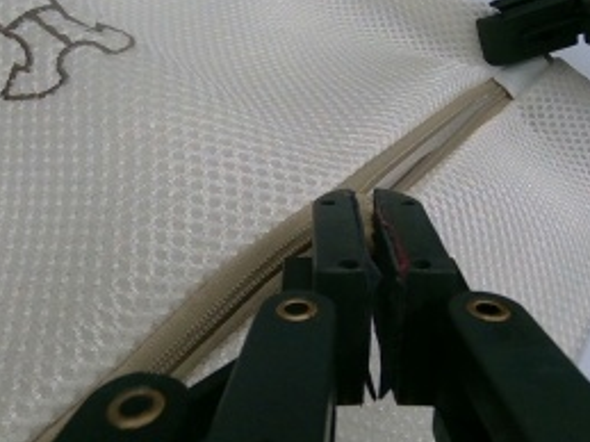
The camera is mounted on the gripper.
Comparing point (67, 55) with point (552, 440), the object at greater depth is point (67, 55).
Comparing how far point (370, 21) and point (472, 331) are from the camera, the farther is point (370, 21).
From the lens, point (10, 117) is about 17 centimetres away.
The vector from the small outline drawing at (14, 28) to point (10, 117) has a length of 4 centimetres.
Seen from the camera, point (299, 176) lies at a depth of 16 centimetres.
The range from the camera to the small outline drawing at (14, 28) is 19 centimetres.
